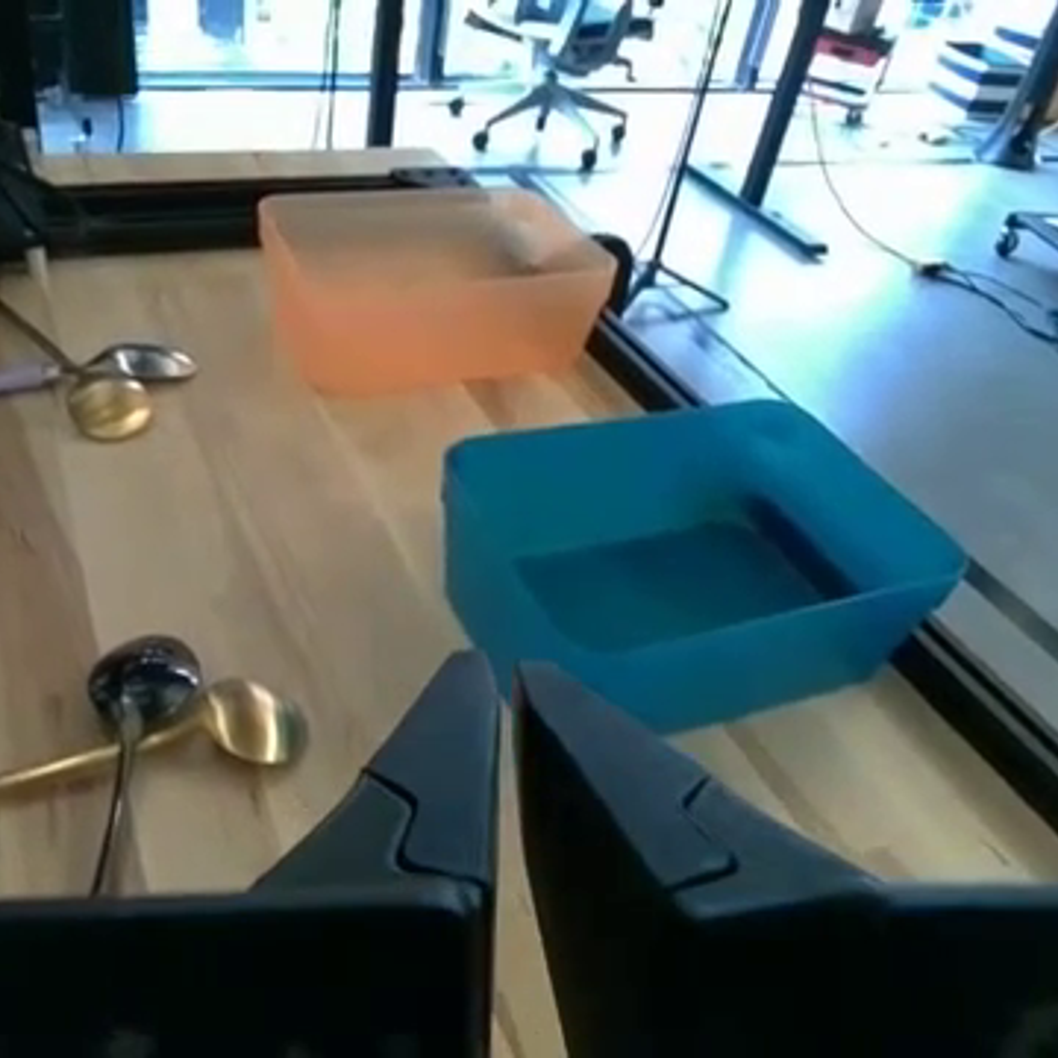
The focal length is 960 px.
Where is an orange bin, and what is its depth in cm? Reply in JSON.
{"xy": [439, 289], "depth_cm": 50.9}
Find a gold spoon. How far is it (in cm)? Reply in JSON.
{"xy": [236, 709], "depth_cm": 34.5}
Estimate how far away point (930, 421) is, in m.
2.314
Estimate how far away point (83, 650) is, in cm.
36.6
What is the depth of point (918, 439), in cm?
223.5
